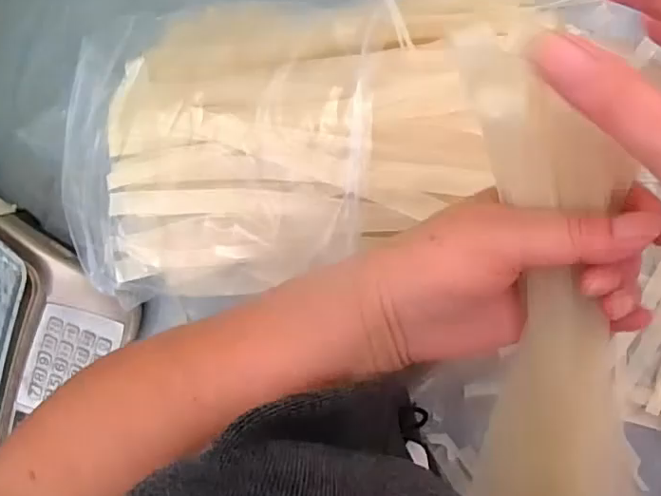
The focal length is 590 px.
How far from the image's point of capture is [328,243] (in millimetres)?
396

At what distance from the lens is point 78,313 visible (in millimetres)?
557

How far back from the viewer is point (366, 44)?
0.389m

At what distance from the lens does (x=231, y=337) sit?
9.65 inches

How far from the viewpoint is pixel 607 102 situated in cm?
15.3

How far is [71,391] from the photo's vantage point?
240 millimetres

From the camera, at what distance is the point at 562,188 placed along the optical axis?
209mm

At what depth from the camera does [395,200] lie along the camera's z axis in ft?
1.229

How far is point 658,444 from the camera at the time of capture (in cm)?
48.6

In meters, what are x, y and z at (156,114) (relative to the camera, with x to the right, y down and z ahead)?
(-0.134, -0.101, 0.419)
